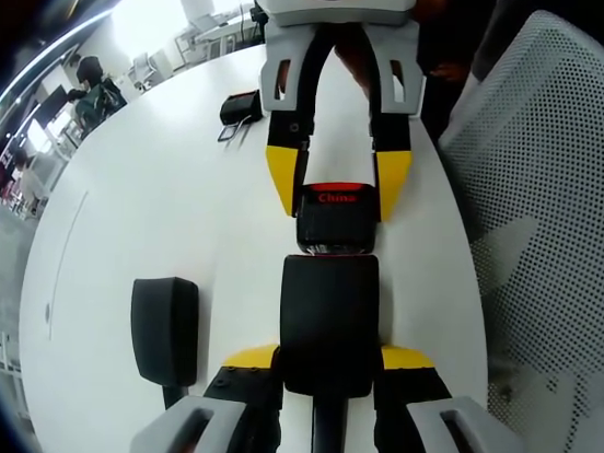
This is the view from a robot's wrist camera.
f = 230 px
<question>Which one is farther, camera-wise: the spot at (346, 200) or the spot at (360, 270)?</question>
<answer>spot at (346, 200)</answer>
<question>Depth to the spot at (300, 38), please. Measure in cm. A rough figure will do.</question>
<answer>11</answer>
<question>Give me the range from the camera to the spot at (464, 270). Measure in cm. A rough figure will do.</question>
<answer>13</answer>
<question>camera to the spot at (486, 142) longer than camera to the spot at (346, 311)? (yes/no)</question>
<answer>yes</answer>
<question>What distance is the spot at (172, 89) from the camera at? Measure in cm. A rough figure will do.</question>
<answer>43</answer>
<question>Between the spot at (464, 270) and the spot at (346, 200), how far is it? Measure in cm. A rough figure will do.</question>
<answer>9</answer>
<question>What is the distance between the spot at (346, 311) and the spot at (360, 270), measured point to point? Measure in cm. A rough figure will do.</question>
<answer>2</answer>
